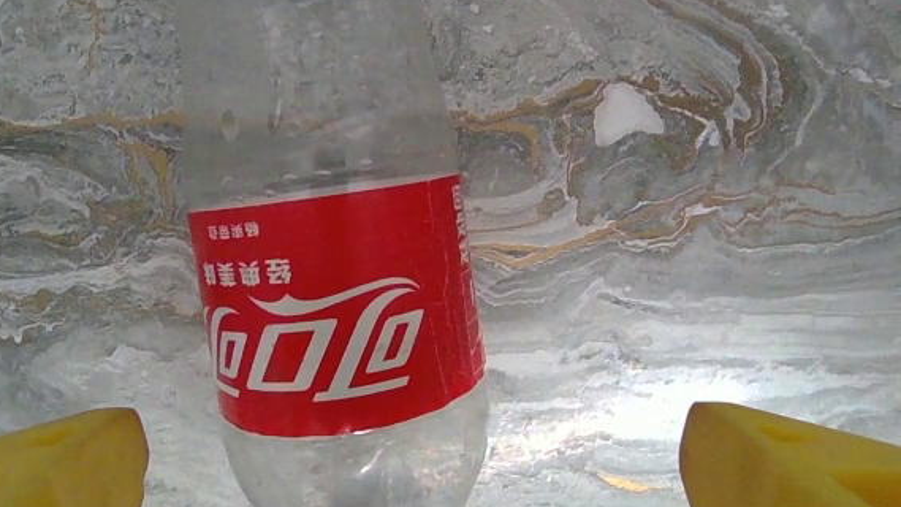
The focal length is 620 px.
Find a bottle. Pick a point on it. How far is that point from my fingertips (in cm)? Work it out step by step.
Where the fingertips would meet: pixel (410, 442), depth ≈ 9.3 cm
Bottle: pixel (322, 184), depth ≈ 11.5 cm
Ahead = object depth - fingertip depth = 11.5 - 9.3 = 2.2 cm
Right of the fingertips ≈ -1.6 cm
Down from the fingertips ≈ -3.9 cm
Straight-line distance = sqrt(ahead^2 + right^2 + down^2) = sqrt(2.2^2 + (-1.6)^2 + (-3.9)^2) = 4.8 cm
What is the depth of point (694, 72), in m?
0.184
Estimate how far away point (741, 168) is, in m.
0.188
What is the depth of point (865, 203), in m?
0.192
